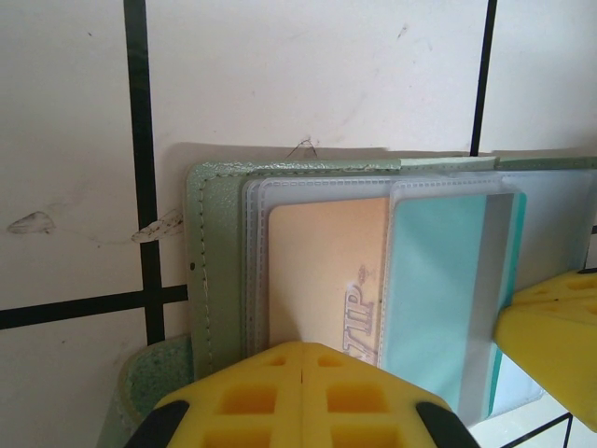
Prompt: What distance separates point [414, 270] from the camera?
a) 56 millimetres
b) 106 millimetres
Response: b

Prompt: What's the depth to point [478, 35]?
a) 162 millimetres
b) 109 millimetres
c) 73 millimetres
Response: b

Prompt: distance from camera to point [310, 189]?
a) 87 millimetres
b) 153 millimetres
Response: a

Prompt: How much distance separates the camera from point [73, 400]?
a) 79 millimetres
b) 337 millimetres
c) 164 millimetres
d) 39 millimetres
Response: a

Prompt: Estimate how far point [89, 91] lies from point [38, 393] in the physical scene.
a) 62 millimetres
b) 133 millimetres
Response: a

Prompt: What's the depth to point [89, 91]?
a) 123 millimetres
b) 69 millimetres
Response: b

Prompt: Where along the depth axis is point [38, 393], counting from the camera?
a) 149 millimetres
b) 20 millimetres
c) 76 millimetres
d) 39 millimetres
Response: c

